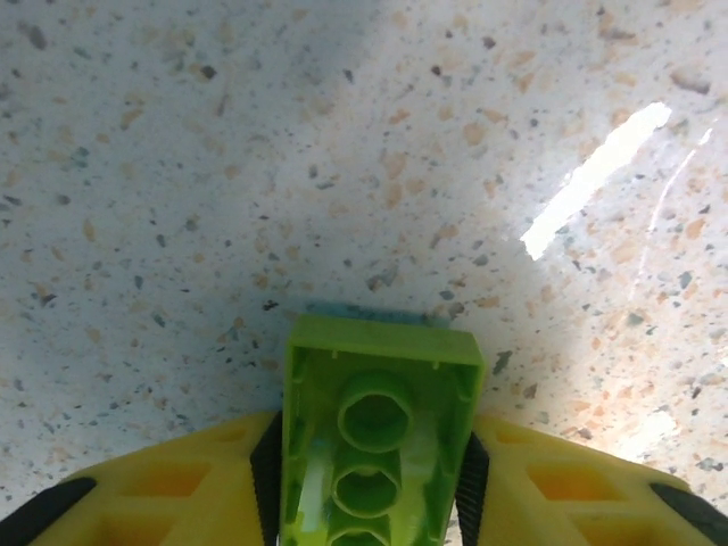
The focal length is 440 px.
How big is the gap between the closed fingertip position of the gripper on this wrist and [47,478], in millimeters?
76

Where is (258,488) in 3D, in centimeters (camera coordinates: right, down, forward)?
(-1.7, 3.5, 7.2)

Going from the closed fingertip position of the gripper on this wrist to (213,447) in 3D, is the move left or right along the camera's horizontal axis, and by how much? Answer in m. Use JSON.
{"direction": "left", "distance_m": 0.026}

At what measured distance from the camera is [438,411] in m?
0.081

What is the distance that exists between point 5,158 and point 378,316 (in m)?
0.070

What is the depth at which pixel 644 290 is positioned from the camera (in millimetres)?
78

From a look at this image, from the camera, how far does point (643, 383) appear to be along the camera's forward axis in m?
0.085

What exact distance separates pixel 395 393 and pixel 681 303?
5.4 centimetres

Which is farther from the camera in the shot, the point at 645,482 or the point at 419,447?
the point at 419,447

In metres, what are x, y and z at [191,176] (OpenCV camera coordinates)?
(-0.029, -0.016, 0.075)

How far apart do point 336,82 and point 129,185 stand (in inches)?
1.57

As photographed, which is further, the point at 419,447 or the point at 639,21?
the point at 419,447

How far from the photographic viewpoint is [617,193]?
0.237 feet

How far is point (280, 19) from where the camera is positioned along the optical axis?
66mm

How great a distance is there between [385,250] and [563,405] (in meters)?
0.048

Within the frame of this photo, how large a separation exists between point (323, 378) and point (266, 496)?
0.022 meters

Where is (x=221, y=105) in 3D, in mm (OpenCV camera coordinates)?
(-23, -27, 71)

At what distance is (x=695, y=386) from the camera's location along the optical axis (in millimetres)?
84

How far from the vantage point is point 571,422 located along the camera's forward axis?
3.48 inches

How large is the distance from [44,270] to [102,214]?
0.057 ft

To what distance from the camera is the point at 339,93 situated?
2.72 inches

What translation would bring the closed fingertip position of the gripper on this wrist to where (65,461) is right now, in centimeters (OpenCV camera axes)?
(-6.9, 0.8, 0.6)

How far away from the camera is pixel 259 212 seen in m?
0.077
